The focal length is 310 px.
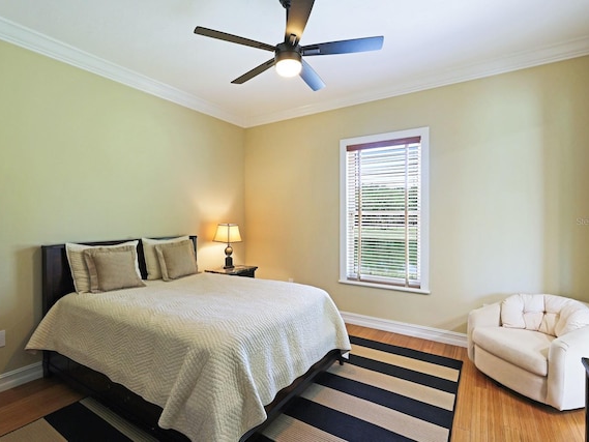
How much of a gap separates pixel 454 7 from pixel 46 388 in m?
4.25

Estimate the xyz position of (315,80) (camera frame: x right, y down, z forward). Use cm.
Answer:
(16, -109, 239)

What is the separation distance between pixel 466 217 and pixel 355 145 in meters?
1.49

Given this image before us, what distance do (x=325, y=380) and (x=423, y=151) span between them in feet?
8.28

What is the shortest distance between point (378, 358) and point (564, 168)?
7.89ft

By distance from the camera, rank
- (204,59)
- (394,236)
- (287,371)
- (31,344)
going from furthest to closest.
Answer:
(394,236) → (204,59) → (31,344) → (287,371)

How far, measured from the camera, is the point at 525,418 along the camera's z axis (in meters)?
2.07

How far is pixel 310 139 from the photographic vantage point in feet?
13.6

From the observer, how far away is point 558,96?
9.24 feet

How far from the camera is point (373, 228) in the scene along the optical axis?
3.78 metres

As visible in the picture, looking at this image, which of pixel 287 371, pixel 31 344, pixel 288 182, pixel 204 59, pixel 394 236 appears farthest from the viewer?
pixel 288 182

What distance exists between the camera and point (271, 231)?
4492mm

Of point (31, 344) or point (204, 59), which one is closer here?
point (31, 344)

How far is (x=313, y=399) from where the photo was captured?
2283mm

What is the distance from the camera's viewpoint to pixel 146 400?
1.74m

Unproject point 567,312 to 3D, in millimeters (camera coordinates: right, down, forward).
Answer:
(2142, 716, 2460)

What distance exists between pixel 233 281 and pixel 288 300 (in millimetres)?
872

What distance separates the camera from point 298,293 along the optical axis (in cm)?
256

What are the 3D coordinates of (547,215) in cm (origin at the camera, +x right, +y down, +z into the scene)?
(230, -5, 285)

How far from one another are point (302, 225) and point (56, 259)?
273cm

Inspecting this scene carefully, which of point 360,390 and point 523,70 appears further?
point 523,70

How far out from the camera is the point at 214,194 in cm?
422
